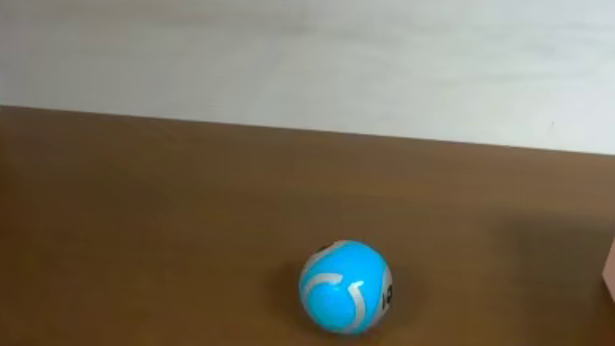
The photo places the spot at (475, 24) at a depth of 55.8 centimetres.
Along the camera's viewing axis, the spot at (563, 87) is 56.1 centimetres out.
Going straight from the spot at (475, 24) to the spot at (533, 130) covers 14.5 centimetres.
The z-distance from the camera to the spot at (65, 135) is 65.9 centimetres.
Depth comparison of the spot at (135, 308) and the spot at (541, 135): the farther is the spot at (541, 135).
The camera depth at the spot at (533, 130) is 59.0 centimetres.
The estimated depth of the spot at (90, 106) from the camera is 72.3 centimetres.
